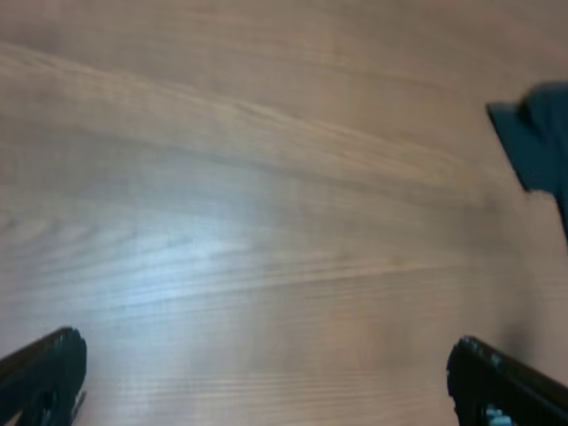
I'd like the distance from the camera to pixel (116, 166).
(A) 118 millimetres
(B) 346 millimetres
(C) 202 millimetres
(D) 69 millimetres
(B)
Estimate depth: pixel (565, 230).
(A) 1344 millimetres
(B) 141 millimetres
(C) 634 millimetres
(D) 299 millimetres
(C)
Pixel (157, 115) is how far from pixel (285, 323)?
(A) 122 millimetres
(B) 242 millimetres
(C) 479 millimetres
(B)
How far back from the lens is pixel (126, 83)?
(A) 203 millimetres
(B) 683 millimetres
(C) 373 millimetres
(C)
Camera distance of pixel (285, 323)?
(A) 375 millimetres
(B) 635 millimetres
(A)
